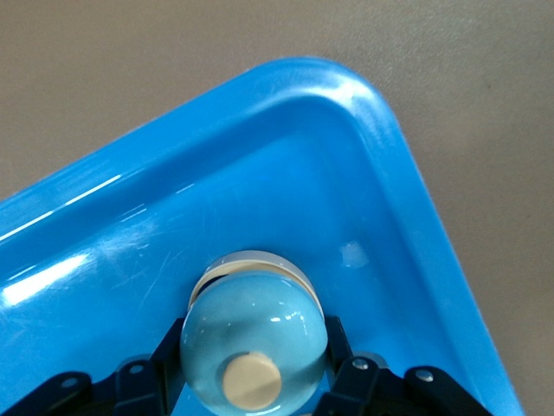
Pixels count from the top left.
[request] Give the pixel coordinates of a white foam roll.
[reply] No white foam roll visible.
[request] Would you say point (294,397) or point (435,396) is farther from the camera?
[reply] point (294,397)
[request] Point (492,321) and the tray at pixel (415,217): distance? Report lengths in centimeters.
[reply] 8.4
